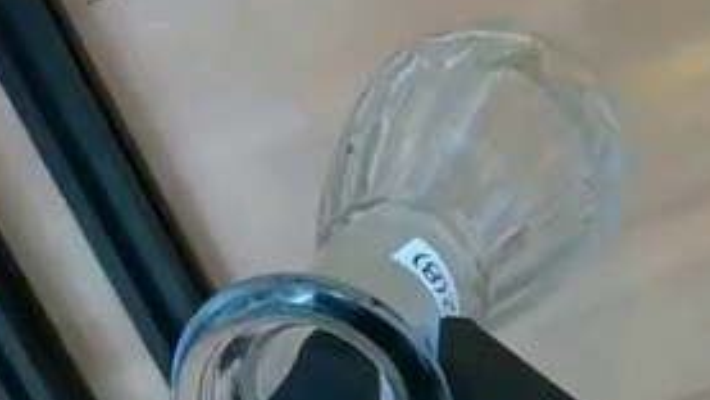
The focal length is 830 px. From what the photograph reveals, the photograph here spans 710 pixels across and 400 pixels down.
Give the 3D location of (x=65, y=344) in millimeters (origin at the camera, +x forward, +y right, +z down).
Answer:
(263, -93, 46)

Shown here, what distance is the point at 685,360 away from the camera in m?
0.252

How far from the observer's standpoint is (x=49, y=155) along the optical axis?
23.5 centimetres

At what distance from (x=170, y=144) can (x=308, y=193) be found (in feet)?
0.147

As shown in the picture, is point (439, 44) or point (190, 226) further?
point (190, 226)

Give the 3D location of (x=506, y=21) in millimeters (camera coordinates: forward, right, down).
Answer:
(234, 42, -50)

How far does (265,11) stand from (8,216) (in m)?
0.103

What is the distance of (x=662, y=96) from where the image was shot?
0.771ft

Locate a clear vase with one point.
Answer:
[475,180]

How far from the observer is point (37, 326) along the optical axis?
25.8cm

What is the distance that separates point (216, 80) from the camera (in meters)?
0.246

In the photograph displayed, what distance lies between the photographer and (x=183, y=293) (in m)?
0.250

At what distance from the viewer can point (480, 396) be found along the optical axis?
0.080 meters

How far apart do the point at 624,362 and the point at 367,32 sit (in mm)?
126

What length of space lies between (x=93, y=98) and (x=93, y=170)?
0.021 meters

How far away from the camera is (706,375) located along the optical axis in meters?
0.253
